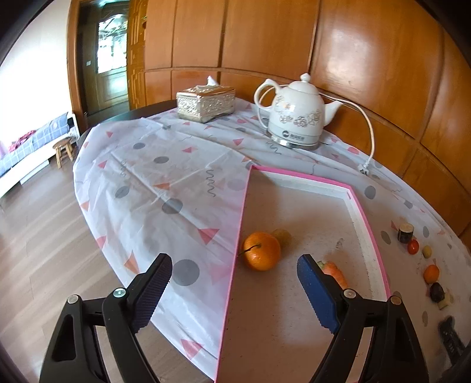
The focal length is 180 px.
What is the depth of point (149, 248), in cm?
19.6
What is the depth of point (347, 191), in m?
0.28
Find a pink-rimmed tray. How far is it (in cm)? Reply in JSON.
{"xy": [275, 338], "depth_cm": 13.3}
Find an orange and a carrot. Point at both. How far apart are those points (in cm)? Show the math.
Orange: at (264, 254), depth ≈ 16.9 cm
Carrot: at (329, 267), depth ≈ 17.2 cm
Gap in the image plane ≈ 8.0 cm
Depth gap = 17.2 − 16.9 = 0.3 cm
Distance = √(gap in the image plane² + depth gap²) = √(8.0² + 0.3²) = 8.0 cm
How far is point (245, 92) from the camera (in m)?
0.60
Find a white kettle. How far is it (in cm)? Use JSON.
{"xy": [300, 115], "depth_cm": 36.8}
